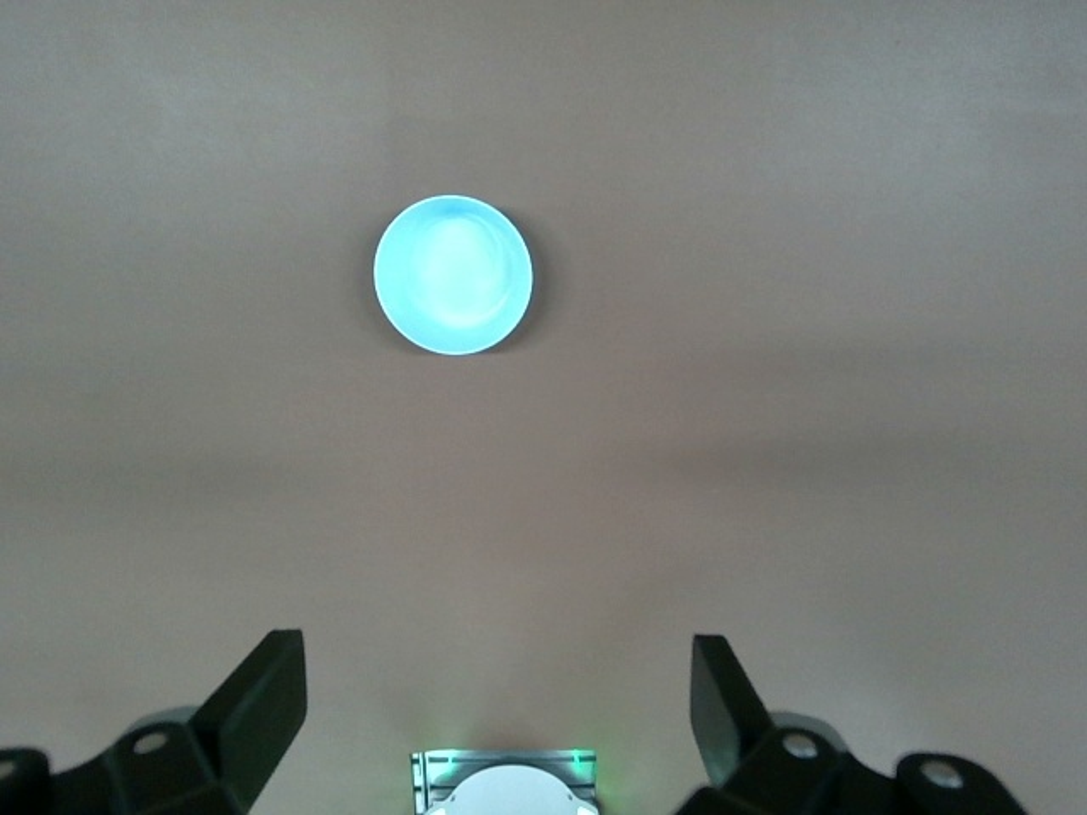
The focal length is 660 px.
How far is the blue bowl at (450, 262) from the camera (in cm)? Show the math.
Physical span ≈ 12.3 cm
Opposite edges: (452, 196), (452, 354)
Apparent span = 354 - 196 = 158 px
Distance = focal length × physical span / apparent span = 660 × 12.3 / 158 = 51.4 cm
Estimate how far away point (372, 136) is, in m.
0.508
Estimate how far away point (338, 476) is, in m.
0.594
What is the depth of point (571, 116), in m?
0.506
